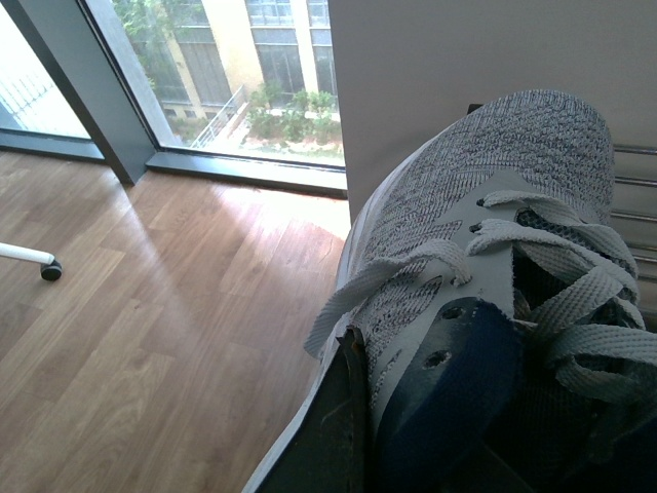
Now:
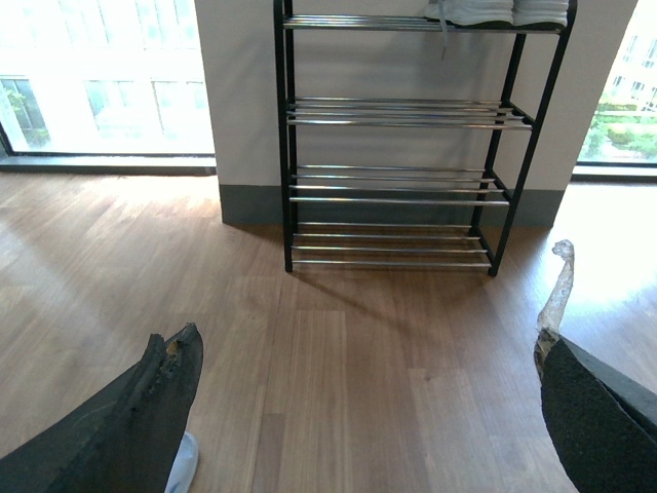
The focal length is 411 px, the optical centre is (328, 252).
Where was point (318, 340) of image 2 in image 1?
hidden
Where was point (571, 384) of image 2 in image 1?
on the gripper
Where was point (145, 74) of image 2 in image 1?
out of view
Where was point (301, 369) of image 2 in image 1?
hidden
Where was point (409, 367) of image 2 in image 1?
hidden
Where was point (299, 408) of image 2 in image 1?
hidden
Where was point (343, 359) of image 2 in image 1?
hidden
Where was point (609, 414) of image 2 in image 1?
on the gripper
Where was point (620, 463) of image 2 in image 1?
on the gripper
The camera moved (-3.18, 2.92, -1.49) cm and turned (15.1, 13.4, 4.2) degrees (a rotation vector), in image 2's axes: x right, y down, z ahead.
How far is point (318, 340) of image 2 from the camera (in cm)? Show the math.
Match in image 1: hidden, so can't triangulate
Depth by eye ~ 77.4 cm
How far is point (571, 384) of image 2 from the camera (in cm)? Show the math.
Match in image 1: it moves with the camera, so can't triangulate
Depth by eye ~ 8.3 cm
